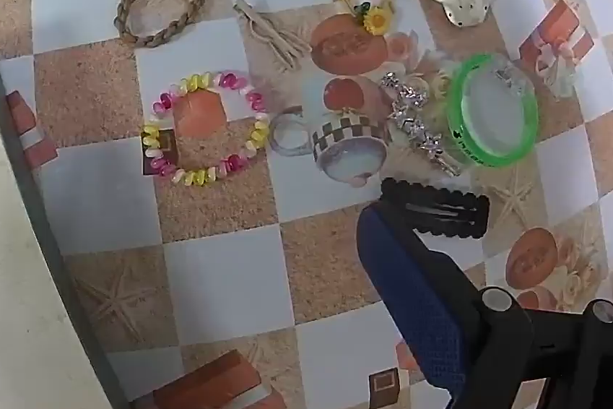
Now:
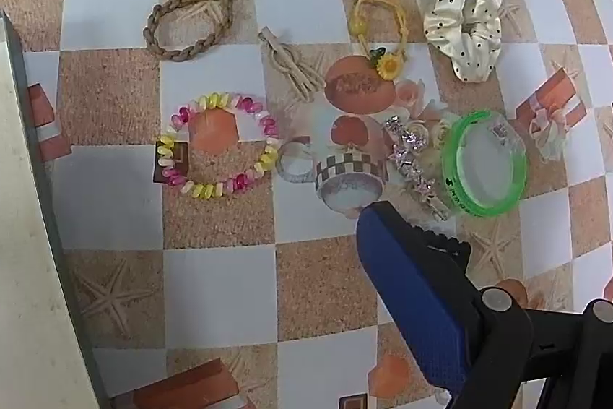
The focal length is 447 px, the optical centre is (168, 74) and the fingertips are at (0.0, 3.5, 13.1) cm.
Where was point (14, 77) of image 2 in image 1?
out of view
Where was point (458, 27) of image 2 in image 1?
out of view
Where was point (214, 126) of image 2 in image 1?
[198, 108]
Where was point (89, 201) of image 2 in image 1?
[82, 203]
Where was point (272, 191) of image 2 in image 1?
[269, 168]
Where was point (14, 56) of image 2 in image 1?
out of view
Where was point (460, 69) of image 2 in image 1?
[453, 13]
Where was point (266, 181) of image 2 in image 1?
[260, 158]
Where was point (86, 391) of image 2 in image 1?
[102, 401]
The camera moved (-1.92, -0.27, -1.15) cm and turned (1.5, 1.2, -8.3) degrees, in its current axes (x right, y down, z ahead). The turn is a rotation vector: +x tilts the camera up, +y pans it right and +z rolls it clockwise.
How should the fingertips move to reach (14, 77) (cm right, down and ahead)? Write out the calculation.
Match in image 1: out of view, so can't triangulate
Depth: about 24.9 cm
Right of the camera: about -8.9 cm
Down from the camera: about 0.2 cm
From the fingertips = (right, down, depth) - fingertips = (-8.9, 0.2, 24.9) - (0.0, 3.5, 13.1) = (-8.9, -3.3, 11.8) cm
Between the fingers? no
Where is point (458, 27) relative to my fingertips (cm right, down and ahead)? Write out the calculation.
Match in image 1: out of view, so can't triangulate
Depth: about 26.7 cm
Right of the camera: about 20.6 cm
Down from the camera: about -3.3 cm
From the fingertips = (right, down, depth) - fingertips = (20.6, -3.3, 26.7) - (0.0, 3.5, 13.1) = (20.6, -6.8, 13.6) cm
Between the fingers? no
